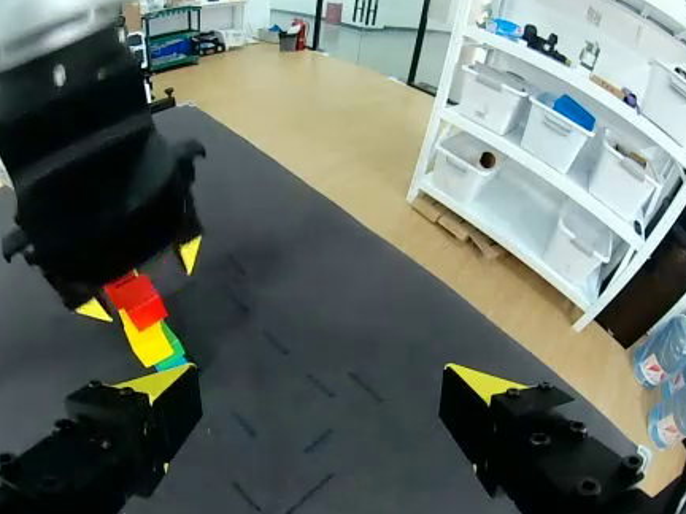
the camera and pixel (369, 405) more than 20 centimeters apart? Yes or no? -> Yes.
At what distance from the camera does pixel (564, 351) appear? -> 121.5 centimeters.
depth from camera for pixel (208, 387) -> 30.0 centimeters.
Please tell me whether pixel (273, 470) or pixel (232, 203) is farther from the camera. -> Pixel (232, 203).
